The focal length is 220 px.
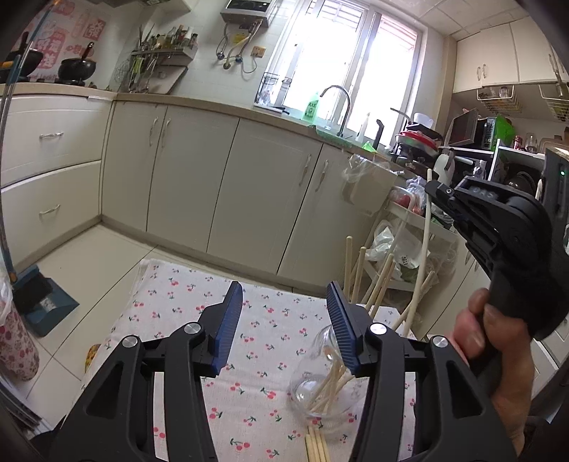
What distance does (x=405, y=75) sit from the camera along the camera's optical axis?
1254 millimetres

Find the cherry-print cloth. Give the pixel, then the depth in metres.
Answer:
[256, 341], 0.273 metres

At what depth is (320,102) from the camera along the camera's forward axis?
1.346 metres

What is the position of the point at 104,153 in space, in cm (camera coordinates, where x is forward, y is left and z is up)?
(85.1, 99.0, 43.2)

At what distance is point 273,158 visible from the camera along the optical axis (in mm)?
905

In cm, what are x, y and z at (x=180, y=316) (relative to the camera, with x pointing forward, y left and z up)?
(26.2, 14.1, -11.6)

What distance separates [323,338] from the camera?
0.184m

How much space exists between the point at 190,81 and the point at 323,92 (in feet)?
3.097

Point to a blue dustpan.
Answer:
(43, 302)

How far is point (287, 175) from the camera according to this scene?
3.052ft

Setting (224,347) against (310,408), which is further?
(310,408)

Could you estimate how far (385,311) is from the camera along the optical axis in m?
0.417

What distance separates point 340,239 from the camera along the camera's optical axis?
3.328ft

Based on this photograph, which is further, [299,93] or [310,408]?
[299,93]

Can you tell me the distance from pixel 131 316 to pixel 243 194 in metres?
0.797

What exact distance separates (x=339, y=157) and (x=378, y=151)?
746 millimetres

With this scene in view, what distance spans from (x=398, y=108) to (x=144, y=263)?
1862 millimetres

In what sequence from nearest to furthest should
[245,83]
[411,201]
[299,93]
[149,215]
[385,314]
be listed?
[385,314] → [411,201] → [149,215] → [245,83] → [299,93]

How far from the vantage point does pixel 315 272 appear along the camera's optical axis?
1097mm

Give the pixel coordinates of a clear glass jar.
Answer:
[322,387]
